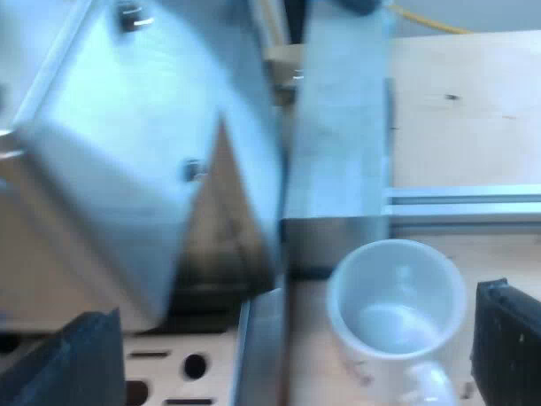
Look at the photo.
Q1. At what distance from the camera does the drip tray near x=169, y=372 appear in cm?
A1. 37.1 cm

Q2. Which one's nearer, the surface at x=134, y=234 or the white mug near x=395, y=315?
A2. The surface at x=134, y=234

Q3. Which is the more faraway one, the surface at x=138, y=283 or the surface at x=479, y=363?
A3. The surface at x=138, y=283

Q4. How far back from the lens is the surface at x=192, y=84 in cm?
A4. 24.6 cm

Q5. When you look at this photo, can you tell me which of the two, the surface at x=83, y=81 or the surface at x=374, y=136, is positioned farther away from the camera that took it?
A5. The surface at x=374, y=136

Q6. For the log: distance between the surface at x=192, y=84 and the drip tray near x=169, y=372 in cm?
A6. 21.3 cm

